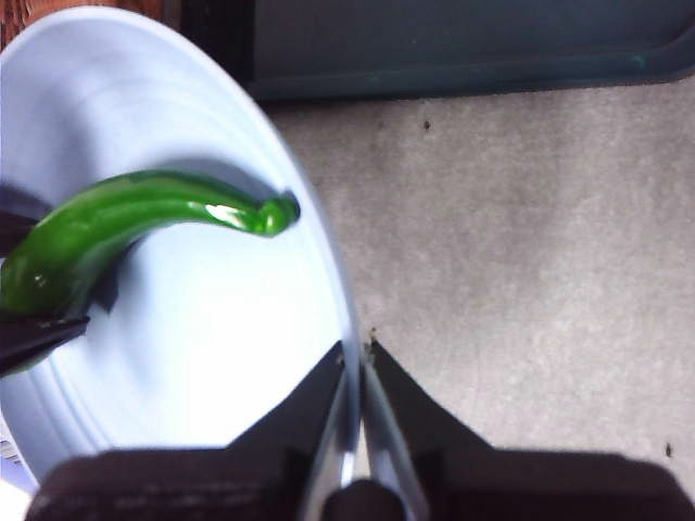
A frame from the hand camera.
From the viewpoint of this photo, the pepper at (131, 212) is 6.3 inches away.
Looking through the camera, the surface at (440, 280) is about 9.0 inches away.
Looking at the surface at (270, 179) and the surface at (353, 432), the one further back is the surface at (270, 179).
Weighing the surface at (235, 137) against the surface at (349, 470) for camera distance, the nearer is the surface at (349, 470).
